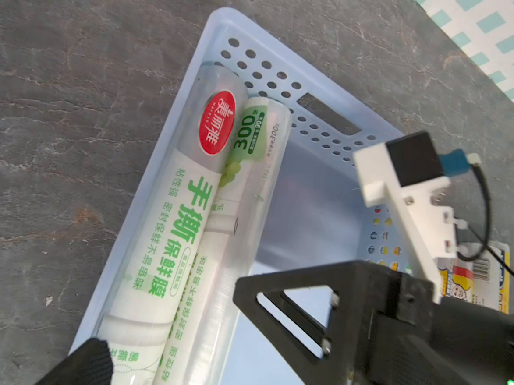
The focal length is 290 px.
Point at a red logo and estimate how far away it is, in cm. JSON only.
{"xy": [218, 115], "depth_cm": 22.7}
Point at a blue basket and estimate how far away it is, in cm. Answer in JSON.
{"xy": [323, 228], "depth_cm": 31.1}
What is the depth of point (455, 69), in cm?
48.9
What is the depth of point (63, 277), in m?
0.210
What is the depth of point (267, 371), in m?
0.268
